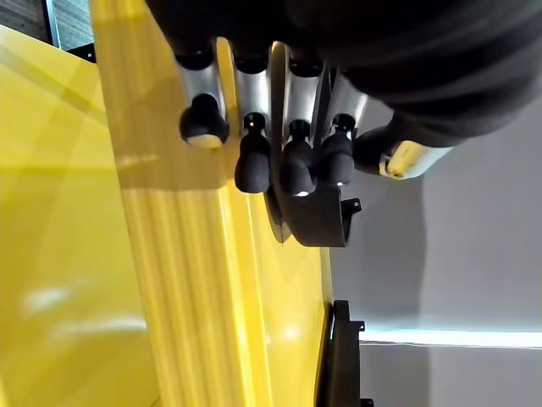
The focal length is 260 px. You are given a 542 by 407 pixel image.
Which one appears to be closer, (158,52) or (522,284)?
(158,52)

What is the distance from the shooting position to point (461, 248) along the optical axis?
0.77 meters

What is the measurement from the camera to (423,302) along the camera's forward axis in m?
0.82

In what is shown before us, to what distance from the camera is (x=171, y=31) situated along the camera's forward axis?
2.78 inches

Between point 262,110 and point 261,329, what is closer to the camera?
point 262,110

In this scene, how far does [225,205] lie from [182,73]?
58 millimetres

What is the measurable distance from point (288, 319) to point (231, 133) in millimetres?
140

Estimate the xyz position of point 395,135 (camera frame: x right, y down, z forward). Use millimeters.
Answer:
(41, -28, 90)

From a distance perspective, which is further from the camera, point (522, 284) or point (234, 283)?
point (522, 284)

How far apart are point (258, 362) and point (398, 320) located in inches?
32.80

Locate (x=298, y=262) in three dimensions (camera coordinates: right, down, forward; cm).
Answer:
(2.0, 4.0, 24.3)

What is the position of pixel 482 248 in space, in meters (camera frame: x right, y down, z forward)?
(0.585, 0.086, 0.756)

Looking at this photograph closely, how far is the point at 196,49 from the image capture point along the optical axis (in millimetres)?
77

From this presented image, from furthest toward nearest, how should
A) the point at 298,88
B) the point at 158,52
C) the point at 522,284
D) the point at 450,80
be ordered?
the point at 522,284 > the point at 158,52 > the point at 298,88 > the point at 450,80

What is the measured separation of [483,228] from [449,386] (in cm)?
49.8

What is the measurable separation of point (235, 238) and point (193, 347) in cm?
7.1

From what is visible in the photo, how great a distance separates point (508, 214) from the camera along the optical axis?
0.73m

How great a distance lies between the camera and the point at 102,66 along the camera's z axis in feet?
0.42

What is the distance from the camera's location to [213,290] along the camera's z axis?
134 mm

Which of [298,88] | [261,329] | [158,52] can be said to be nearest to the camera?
[298,88]

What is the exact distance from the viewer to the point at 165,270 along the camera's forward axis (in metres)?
0.14

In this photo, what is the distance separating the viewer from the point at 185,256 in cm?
13.6
